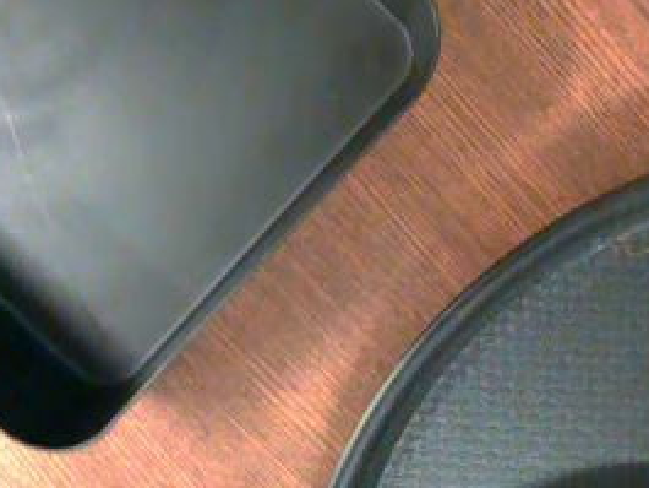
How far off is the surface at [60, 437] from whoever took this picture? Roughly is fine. 264 millimeters
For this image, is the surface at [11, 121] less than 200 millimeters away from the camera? no
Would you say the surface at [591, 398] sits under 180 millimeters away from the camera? no
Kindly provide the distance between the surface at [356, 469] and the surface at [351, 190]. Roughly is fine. 96 millimeters
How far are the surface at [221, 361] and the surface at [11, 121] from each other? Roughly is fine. 111 millimeters
